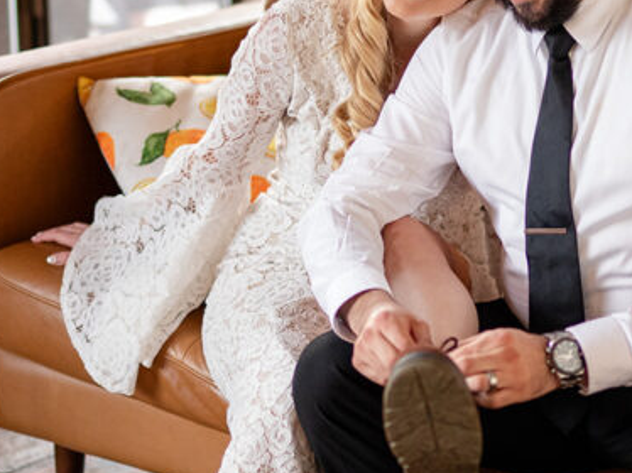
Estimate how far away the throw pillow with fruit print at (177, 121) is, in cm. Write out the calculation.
Opposite edges: (96, 141), (276, 141)
Real size ≈ 28.0 cm
Size in pixels = 276 - 96 = 180 px
Focal length ≈ 1820 px
Distance = focal length × real size / size in pixels = 1820 × 28.0 / 180 = 283.1 cm
